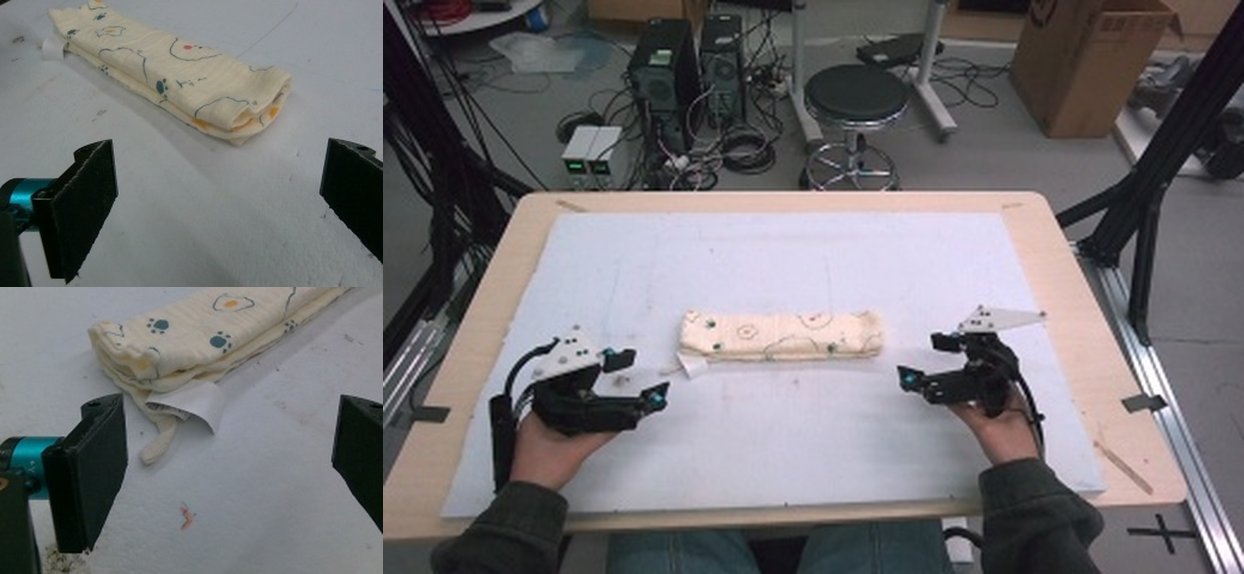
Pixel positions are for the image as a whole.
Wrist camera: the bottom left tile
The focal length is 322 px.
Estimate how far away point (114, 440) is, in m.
0.091
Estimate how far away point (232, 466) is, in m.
0.175
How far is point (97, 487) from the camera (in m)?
0.078
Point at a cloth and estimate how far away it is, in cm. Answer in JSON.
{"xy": [234, 311], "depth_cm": 22.2}
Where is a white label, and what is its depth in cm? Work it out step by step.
Pixel: (200, 404)
Edge pixels: (181, 418), (195, 382)
Span in pixels = √((195 − 181)² + (418 − 382)²) = 39 px
True span ≈ 2.4 cm
Distance from the camera = focal length × true span ÷ span in pixels = 322 × 2.4 ÷ 39 = 19.8 cm
